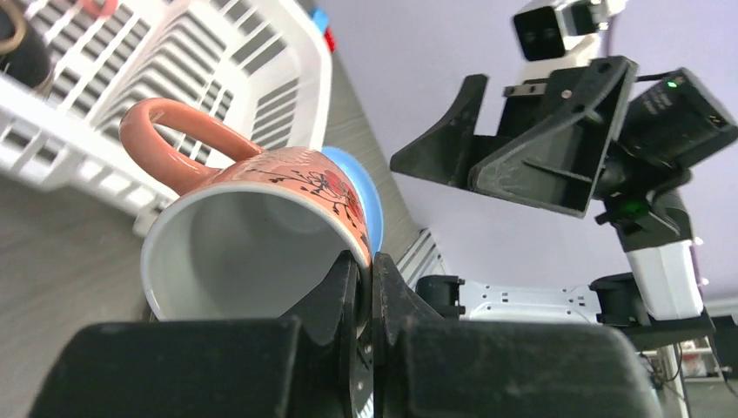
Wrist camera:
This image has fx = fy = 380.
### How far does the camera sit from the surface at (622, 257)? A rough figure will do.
Approx. 0.74 m

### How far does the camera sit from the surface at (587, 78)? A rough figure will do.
Approx. 0.24 m

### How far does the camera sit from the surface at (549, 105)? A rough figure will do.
Approx. 0.27 m

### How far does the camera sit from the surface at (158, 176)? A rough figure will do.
Approx. 0.13 m

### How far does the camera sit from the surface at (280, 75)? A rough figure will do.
Approx. 0.51 m

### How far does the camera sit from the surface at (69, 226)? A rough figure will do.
Approx. 0.32 m

